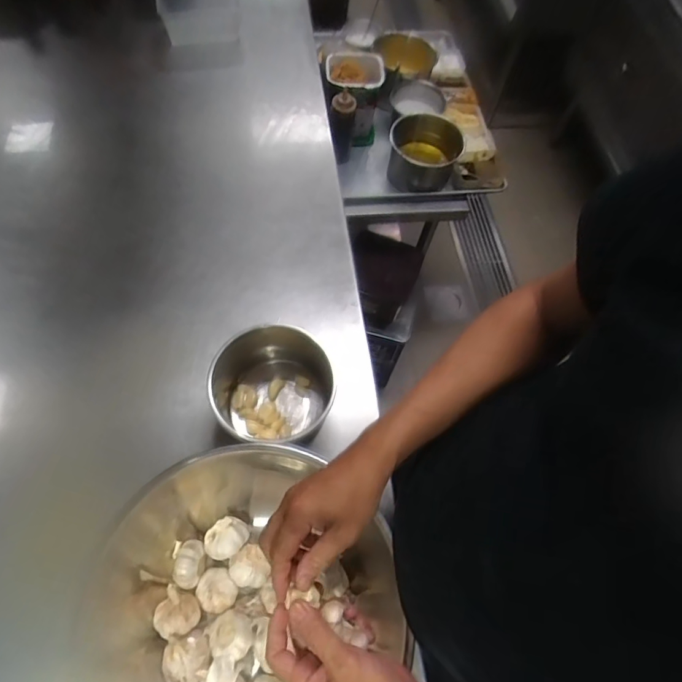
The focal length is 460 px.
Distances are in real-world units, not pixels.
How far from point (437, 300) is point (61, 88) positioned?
51.59 inches

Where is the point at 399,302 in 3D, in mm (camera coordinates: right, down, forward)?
(160, -104, 1264)

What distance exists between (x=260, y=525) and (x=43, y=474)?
342 mm

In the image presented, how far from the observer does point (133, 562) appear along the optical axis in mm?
583

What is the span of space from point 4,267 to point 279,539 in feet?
2.250

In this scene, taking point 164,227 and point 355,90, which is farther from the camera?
point 355,90

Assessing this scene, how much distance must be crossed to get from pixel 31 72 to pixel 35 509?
987 mm

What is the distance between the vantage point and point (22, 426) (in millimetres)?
657

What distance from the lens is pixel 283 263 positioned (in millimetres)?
802

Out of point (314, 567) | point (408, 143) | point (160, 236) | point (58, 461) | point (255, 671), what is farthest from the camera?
point (408, 143)

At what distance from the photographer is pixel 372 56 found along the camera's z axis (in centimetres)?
116.2

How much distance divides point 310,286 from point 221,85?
19.34 inches

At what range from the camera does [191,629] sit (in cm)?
50.3

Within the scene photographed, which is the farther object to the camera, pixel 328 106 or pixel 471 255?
pixel 471 255

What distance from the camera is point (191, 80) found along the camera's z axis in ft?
3.114

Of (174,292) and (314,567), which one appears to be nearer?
(314,567)

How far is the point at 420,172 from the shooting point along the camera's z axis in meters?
1.166

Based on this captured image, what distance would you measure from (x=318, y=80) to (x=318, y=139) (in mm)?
220

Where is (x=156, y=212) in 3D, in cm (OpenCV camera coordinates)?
(-32.3, -22.5, 80.3)

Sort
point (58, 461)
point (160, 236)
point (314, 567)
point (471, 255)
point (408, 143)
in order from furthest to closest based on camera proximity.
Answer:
point (471, 255) > point (408, 143) > point (160, 236) > point (58, 461) > point (314, 567)

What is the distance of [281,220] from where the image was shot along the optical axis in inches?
32.76

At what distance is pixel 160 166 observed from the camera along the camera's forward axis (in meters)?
0.852

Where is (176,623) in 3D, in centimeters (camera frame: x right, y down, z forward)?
(-17.9, 30.6, 49.7)
